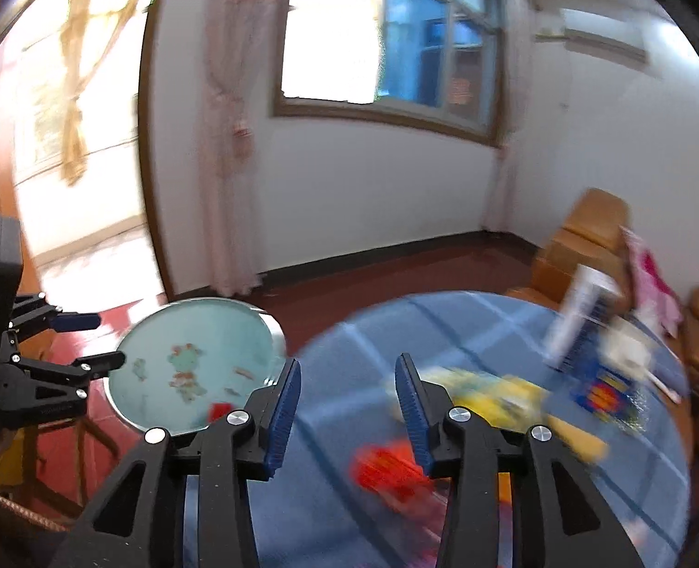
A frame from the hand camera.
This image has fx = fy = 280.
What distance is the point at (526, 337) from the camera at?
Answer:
Approximately 342 mm.
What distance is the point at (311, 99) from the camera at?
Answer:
Approximately 1092 mm.
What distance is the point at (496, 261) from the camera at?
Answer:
Approximately 2070 mm.
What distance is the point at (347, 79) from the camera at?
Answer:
Approximately 1158 mm.
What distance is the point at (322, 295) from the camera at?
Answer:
Approximately 1473 mm.
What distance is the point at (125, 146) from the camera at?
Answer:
Approximately 1800 mm.
